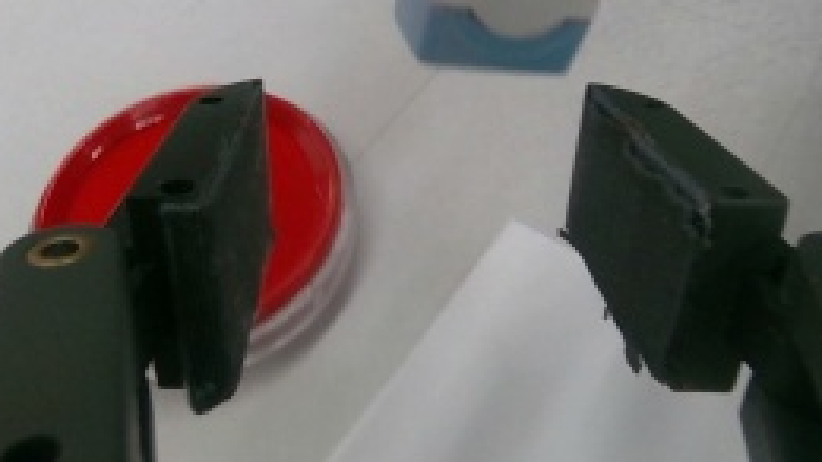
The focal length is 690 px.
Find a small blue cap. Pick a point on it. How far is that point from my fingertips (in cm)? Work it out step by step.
Where the fingertips would meet: pixel (406, 173), depth ≈ 10.8 cm
Small blue cap: pixel (447, 36), depth ≈ 9.3 cm
Ahead = object depth - fingertip depth = 9.3 - 10.8 = -1.5 cm
Right of the fingertips ≈ 0.5 cm
Down from the fingertips ≈ -1.8 cm
Total distance = √(ahead² + right² + down²) = √((-1.5)² + 0.5² + (-1.8)²) = 2.4 cm
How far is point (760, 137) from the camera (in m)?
0.186
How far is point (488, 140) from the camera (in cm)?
19.2
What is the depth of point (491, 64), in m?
0.097
